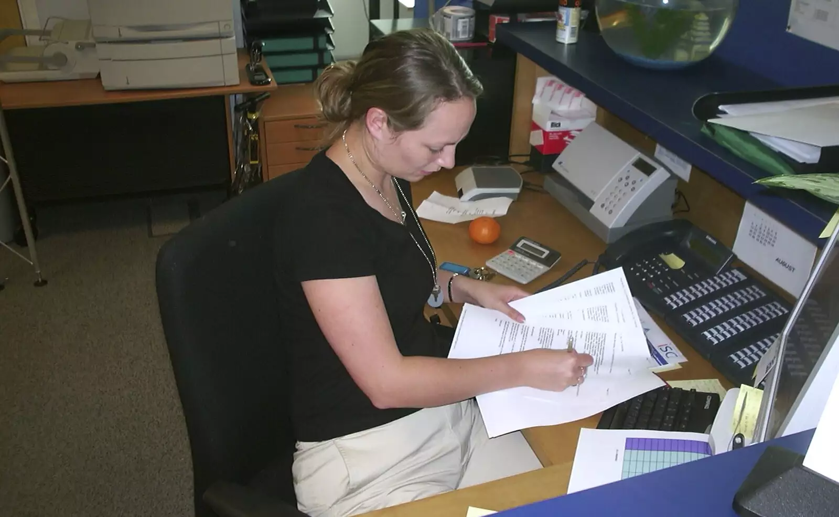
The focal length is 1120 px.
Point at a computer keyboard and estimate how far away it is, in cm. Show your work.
Pixel: (665, 411)
Opposite edges: (600, 417), (719, 406)
Span in the image = √((719 - 600)² + (417 - 406)²) = 120 px
Actual span ≈ 17.0 cm
Depth = focal length × actual span / span in the image = 1120 × 17.0 / 120 = 158.7 cm
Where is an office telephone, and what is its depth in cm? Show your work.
Pixel: (701, 293)
Opposite edges: (627, 234), (767, 348)
Span in the image = √((767 - 627)² + (348 - 234)²) = 181 px
Actual span ≈ 28.8 cm
Depth = focal length × actual span / span in the image = 1120 × 28.8 / 181 = 178.2 cm
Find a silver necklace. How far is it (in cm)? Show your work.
Pixel: (401, 220)
Opposite edges: (346, 131), (441, 304)
Span in the image = √((441 - 346)² + (304 - 131)²) = 197 px
Actual span ≈ 33.4 cm
Depth = focal length × actual span / span in the image = 1120 × 33.4 / 197 = 189.9 cm
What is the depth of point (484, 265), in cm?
198.8
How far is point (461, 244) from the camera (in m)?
2.07
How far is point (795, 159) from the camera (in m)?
1.48
